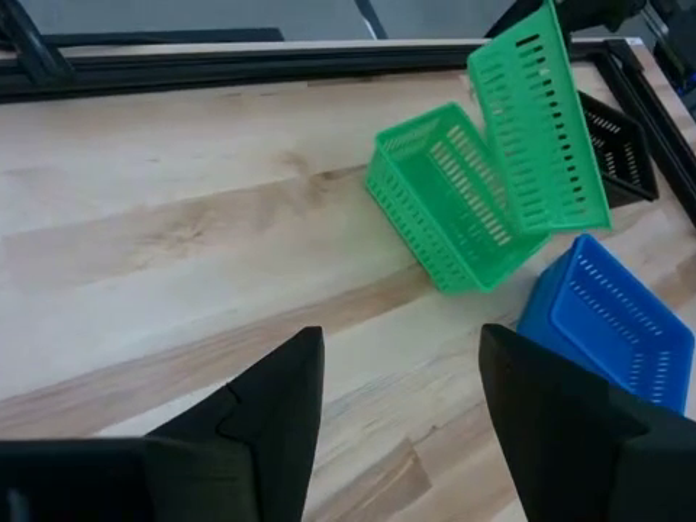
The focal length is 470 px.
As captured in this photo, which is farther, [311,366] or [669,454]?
[311,366]

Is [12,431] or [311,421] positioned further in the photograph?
[12,431]

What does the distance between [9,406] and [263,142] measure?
9.87 inches

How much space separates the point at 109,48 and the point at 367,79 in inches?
9.16

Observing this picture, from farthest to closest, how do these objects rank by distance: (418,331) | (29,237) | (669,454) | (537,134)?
1. (418,331)
2. (537,134)
3. (29,237)
4. (669,454)

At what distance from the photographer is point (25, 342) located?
272mm

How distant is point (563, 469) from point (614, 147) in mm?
612

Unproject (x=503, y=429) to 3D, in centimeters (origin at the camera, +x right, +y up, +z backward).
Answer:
(3.1, -3.3, -9.1)

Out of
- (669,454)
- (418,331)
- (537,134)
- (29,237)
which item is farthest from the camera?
(418,331)

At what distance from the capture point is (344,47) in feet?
1.500

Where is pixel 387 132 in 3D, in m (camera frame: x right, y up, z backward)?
(0.032, 0.104, -0.380)

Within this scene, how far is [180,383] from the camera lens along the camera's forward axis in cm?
29.8

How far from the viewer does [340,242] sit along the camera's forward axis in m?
0.387

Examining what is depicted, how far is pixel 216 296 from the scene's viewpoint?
1.075 ft

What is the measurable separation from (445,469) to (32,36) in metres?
0.423

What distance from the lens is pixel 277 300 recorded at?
0.345 metres

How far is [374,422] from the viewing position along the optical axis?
342 mm

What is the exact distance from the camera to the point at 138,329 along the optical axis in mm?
299

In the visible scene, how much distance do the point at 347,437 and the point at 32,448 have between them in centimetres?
31.4

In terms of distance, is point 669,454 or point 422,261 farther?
point 422,261

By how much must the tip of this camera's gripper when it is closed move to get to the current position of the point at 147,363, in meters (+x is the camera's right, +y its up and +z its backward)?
(-0.138, -0.044, -0.185)

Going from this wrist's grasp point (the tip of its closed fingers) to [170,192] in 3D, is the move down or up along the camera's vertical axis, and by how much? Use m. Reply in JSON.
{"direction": "up", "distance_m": 0.070}

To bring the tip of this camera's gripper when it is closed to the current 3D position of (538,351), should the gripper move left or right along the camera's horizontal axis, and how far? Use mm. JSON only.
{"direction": "right", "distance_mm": 24}

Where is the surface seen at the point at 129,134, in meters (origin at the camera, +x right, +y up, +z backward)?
(-0.159, 0.092, -0.345)

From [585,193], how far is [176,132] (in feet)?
1.007

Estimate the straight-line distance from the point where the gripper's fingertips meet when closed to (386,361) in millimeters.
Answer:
262

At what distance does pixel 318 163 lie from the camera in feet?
1.341
